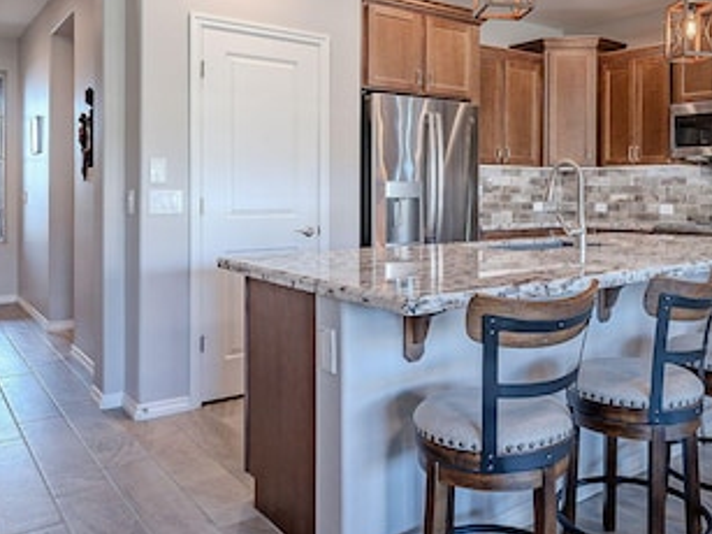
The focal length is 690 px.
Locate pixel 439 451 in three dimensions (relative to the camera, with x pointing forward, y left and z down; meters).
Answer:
(1.74, -0.22, 0.45)

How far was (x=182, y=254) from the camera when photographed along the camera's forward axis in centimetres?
384

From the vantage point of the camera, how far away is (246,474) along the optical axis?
299 centimetres

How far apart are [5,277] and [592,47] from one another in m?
6.21

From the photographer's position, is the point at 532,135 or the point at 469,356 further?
the point at 532,135

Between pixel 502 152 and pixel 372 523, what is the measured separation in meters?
4.07

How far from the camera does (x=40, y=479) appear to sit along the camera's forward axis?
3.08 metres

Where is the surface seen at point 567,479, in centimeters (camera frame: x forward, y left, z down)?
(224, -69, 68)

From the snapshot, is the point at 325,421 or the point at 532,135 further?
the point at 532,135

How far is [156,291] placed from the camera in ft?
12.4

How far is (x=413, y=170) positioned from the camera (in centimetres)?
456

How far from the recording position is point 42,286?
6.39 meters

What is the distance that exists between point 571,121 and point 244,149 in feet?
10.3

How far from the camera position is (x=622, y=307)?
276cm

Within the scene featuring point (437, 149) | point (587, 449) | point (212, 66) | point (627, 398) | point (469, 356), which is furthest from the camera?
point (437, 149)

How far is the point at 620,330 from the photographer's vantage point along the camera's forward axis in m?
2.77

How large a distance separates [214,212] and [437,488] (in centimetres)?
248

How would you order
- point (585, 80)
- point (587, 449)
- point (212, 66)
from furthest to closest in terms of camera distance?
point (585, 80), point (212, 66), point (587, 449)

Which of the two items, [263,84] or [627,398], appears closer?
[627,398]

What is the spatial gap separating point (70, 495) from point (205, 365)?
3.80 feet

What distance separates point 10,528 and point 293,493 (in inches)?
40.8

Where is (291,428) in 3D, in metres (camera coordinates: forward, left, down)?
(2.37, 0.20, 0.52)

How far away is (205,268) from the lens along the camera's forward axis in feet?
12.9
